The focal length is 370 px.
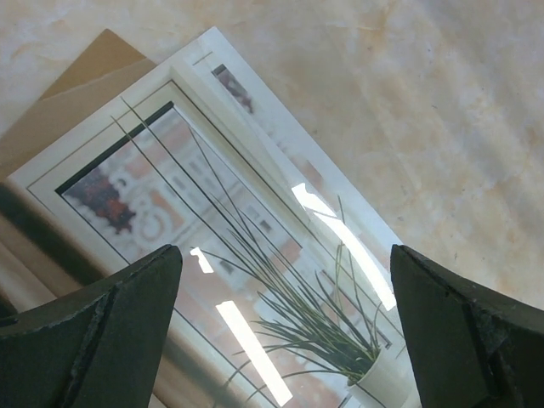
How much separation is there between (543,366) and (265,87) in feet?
0.896

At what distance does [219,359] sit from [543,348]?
0.797ft

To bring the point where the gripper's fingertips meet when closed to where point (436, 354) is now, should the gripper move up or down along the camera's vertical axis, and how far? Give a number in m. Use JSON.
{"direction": "down", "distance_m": 0.023}

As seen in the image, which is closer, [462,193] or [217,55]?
[217,55]

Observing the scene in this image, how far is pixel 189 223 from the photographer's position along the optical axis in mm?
270

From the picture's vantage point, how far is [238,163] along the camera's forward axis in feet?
0.933

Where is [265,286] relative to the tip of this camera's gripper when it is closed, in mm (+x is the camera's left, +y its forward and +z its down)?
(10, 134, 44)

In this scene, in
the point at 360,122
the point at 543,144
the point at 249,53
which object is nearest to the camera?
the point at 249,53

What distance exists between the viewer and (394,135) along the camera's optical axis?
0.330 m

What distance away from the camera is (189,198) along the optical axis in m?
0.272

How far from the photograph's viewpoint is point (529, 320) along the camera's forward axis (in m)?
0.072

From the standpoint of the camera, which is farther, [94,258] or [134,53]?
[134,53]

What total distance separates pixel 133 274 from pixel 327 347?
22.4 centimetres

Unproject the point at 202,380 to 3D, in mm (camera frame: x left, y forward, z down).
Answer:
(50, 264, 127)

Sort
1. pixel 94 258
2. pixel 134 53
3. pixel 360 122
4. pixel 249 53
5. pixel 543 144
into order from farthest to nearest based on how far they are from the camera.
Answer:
pixel 543 144, pixel 360 122, pixel 249 53, pixel 134 53, pixel 94 258

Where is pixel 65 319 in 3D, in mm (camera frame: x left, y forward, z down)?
(42, 76, 24)

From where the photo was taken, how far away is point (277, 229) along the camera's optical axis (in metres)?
0.289

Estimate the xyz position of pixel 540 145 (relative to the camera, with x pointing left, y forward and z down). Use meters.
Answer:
(-0.287, 0.380, -0.062)

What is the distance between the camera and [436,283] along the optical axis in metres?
0.101

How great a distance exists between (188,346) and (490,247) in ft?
0.960

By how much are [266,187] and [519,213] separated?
0.881 ft

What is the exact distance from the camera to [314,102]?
1.023ft

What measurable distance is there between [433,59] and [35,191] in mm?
357

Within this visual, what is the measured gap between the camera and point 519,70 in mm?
382

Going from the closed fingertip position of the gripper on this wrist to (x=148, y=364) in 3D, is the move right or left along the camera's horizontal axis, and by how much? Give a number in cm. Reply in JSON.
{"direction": "left", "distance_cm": 4.4}

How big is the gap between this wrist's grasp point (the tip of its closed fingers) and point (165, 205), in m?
0.144
